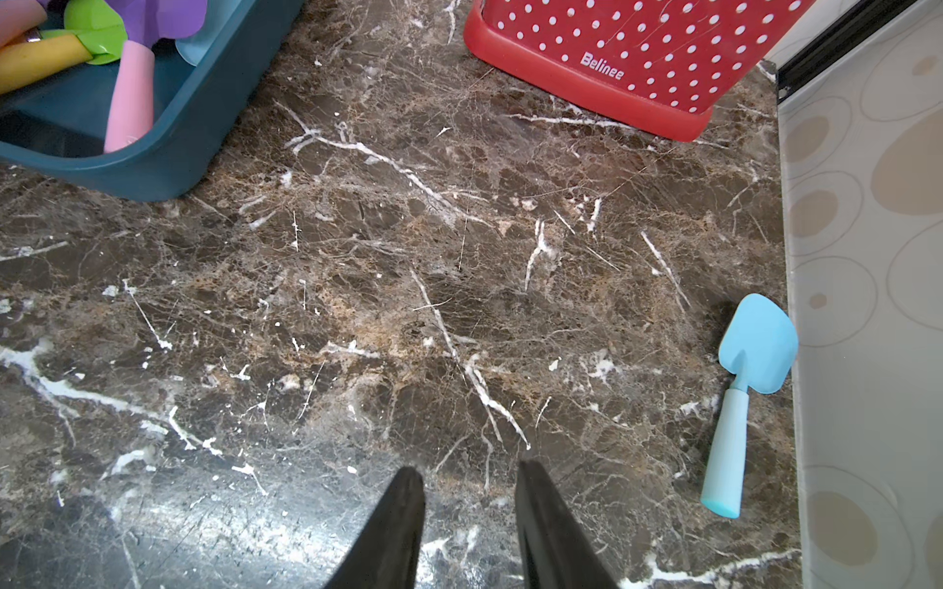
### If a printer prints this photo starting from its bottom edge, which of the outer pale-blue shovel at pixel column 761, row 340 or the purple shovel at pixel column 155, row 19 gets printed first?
the outer pale-blue shovel

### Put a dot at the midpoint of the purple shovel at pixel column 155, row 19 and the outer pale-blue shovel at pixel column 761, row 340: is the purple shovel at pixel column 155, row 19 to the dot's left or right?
left

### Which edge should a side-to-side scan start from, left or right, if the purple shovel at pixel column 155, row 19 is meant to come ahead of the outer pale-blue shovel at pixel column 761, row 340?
left

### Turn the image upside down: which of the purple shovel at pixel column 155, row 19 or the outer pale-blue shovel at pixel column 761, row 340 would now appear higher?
the outer pale-blue shovel

